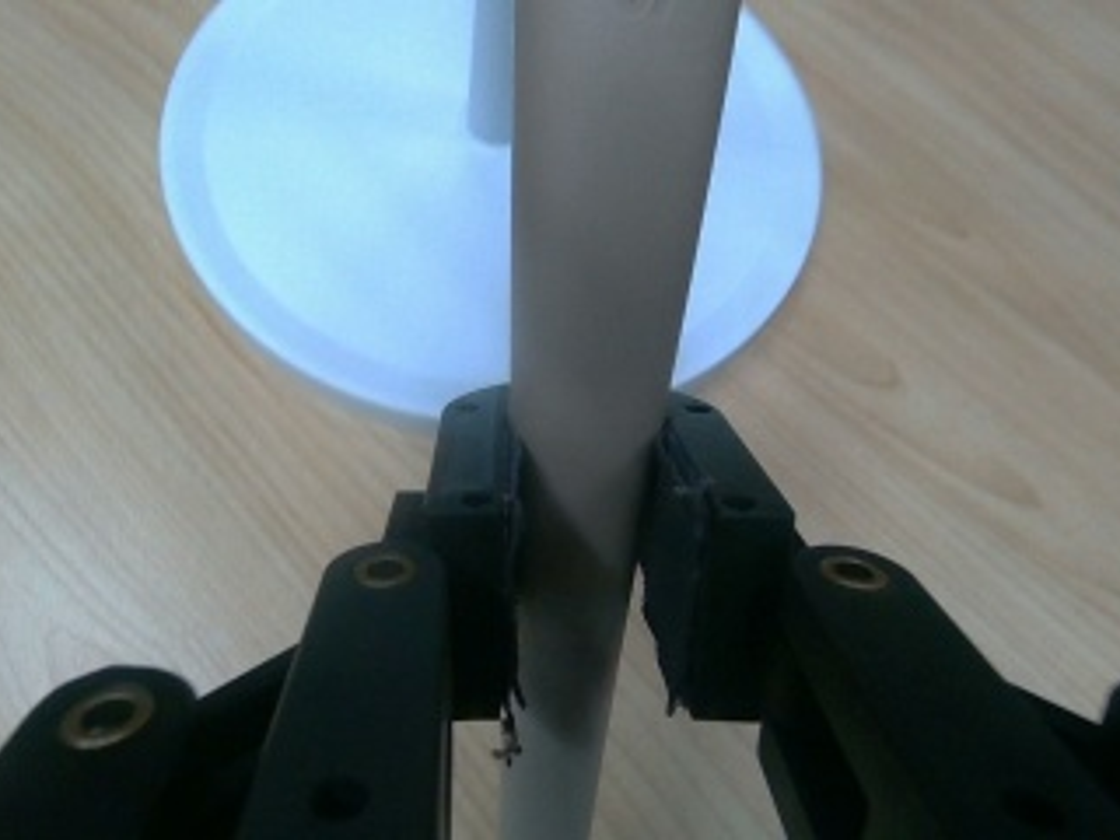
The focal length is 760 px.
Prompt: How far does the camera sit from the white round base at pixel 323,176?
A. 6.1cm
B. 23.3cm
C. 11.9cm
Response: B

